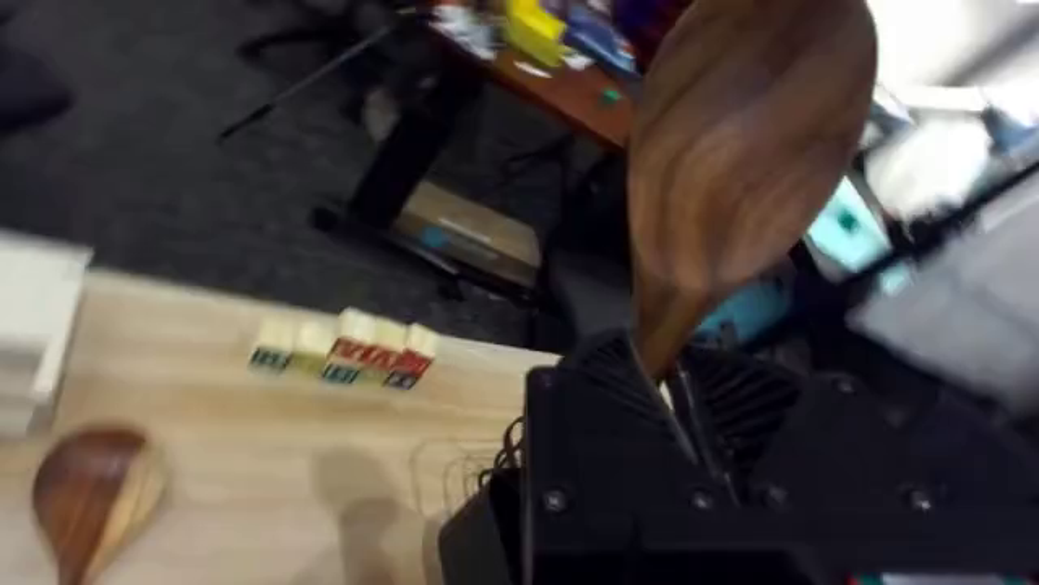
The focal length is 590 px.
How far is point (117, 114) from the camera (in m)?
1.664
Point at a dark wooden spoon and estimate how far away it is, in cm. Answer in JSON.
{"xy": [99, 486], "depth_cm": 38.3}
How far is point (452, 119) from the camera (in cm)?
157.8
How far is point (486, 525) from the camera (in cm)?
39.8
